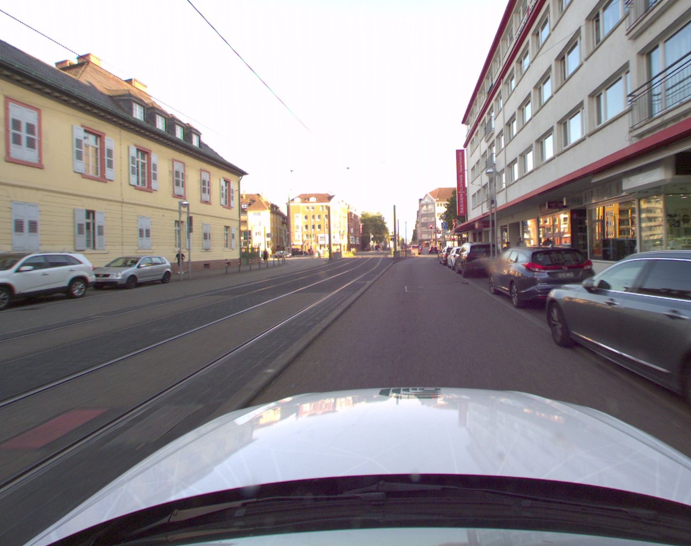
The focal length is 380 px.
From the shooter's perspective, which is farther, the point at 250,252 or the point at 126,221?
the point at 250,252

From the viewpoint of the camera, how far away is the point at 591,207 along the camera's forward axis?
12.5 meters

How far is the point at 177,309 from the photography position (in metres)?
10.5

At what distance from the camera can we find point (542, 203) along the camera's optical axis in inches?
678

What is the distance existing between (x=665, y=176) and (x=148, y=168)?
26974 mm

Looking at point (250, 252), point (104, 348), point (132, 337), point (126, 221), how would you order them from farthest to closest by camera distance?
1. point (250, 252)
2. point (126, 221)
3. point (132, 337)
4. point (104, 348)

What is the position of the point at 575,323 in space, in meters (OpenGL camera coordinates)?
(3.15, -0.69, -4.77)

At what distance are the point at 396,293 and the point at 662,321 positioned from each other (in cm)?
934

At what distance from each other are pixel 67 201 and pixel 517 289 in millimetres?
21097

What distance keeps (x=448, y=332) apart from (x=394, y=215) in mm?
40276

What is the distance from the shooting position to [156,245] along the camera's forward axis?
26455 mm

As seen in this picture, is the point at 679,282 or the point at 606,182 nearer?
the point at 679,282

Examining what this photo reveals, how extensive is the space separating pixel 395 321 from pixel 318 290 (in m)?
6.26

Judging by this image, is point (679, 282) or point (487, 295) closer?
point (679, 282)

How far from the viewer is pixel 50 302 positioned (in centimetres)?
1521

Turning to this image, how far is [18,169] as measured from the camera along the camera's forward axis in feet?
59.1

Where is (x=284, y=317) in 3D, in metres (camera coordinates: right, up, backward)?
(-1.21, -0.90, -8.44)

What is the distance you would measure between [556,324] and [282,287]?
10.9 metres

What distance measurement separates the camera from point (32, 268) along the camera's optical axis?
13.8 meters

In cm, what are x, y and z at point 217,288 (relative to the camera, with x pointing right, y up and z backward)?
(-535, -60, -1771)

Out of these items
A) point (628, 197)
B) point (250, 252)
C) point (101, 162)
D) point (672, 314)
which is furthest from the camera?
point (250, 252)

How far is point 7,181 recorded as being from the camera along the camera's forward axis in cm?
1754

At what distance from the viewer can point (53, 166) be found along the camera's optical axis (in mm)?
19490
